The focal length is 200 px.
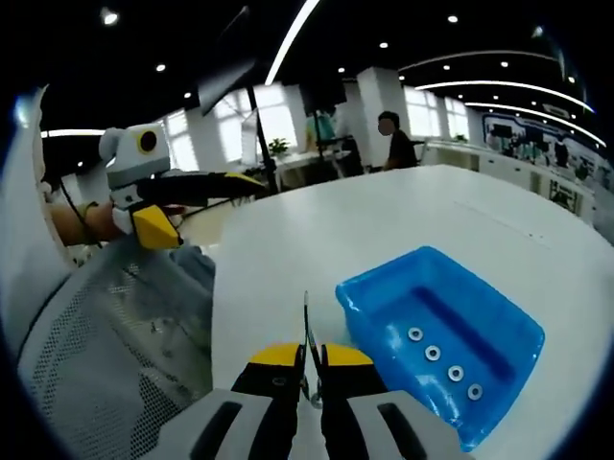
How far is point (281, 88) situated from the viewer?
3.29 m

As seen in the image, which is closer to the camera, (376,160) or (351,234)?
(351,234)

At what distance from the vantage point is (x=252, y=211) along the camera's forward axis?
0.60 metres

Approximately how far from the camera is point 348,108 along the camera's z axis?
3699 millimetres

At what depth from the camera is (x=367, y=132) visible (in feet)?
11.93

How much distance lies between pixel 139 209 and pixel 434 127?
606.2 cm

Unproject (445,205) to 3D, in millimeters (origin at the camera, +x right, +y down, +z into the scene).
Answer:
(335, -100, 412)

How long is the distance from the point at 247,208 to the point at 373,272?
562 millimetres

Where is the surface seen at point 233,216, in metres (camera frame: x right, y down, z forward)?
(-0.240, -0.094, 0.602)

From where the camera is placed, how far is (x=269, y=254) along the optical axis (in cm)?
34.9

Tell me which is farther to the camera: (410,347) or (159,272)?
(159,272)

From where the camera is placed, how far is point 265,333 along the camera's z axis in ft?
0.66

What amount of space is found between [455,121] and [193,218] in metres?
7.47

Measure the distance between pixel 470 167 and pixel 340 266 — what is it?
3599 mm

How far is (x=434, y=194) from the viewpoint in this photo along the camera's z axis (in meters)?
0.49

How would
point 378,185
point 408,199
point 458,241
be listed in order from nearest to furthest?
point 458,241, point 408,199, point 378,185

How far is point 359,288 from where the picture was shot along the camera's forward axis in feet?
0.58

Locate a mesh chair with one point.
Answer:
(124, 334)
